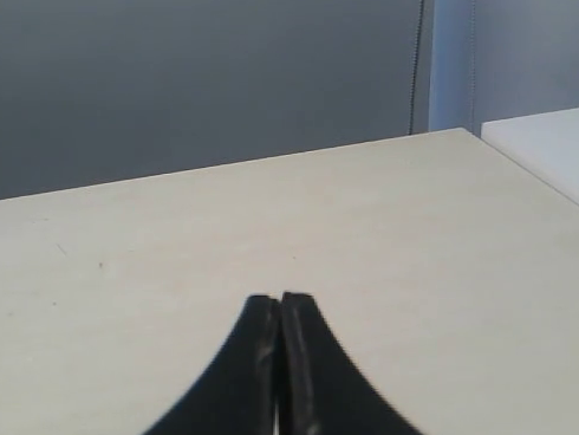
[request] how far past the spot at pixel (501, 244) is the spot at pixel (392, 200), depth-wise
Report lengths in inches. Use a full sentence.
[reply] Relative to the camera, the spot at pixel (392, 200) is deeper than the spot at pixel (501, 244) by 3.1 inches.
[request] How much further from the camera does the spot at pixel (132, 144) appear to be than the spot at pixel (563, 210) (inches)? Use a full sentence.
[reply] The front-to-back separation from the spot at pixel (563, 210) back to the spot at pixel (132, 144) is 14.9 inches.
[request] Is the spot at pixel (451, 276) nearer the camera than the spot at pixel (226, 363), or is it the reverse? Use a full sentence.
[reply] Of the spot at pixel (451, 276) and the spot at pixel (226, 363), the shallower in depth is the spot at pixel (226, 363).
